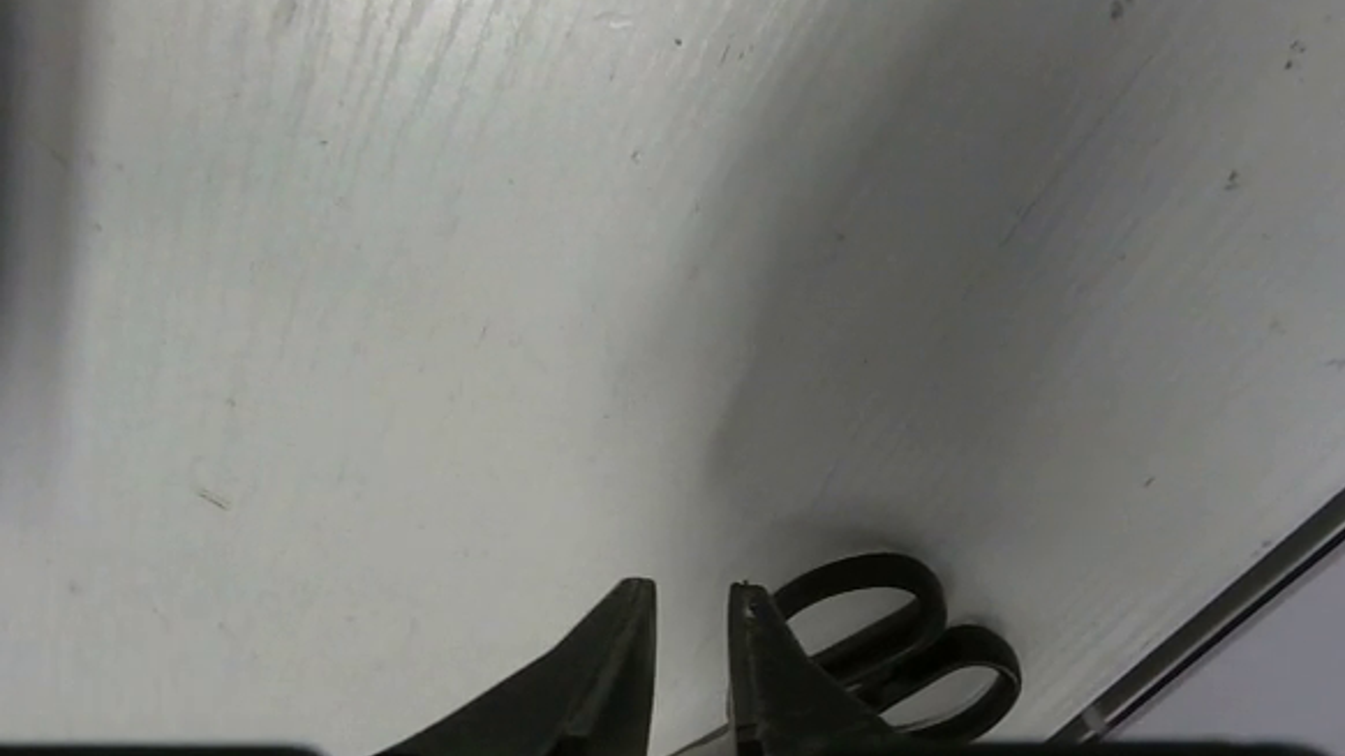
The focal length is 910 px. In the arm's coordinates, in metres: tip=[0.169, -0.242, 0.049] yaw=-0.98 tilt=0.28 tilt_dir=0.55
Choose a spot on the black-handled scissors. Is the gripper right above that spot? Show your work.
Black-handled scissors: at (886, 664)
Where the gripper would land: (695, 472)
Error right in the image ≈ 0.041 m
Error up in the image ≈ -0.048 m
Image right, in the arm's axes = (cos(yaw), sin(yaw)) = (cos(-0.98), sin(-0.98)) = (0.557, -0.830)
Image up, in the arm's axes = (-sin(yaw), cos(yaw)) = (0.830, 0.557)
Move = error right * image right + error up * image up = 0.041 * (0.557, -0.830) + (-0.048) * (0.830, 0.557) = (-0.017, -0.061) m
Target = tip + move = (0.169, -0.242) + (-0.017, -0.061) = (0.152, -0.303) m
Distance to move = sqrt((-0.017)^2 + (-0.061)^2) = 0.063 m
Lined up (within 0.02 m)? 0.063 >= 0.02, so no
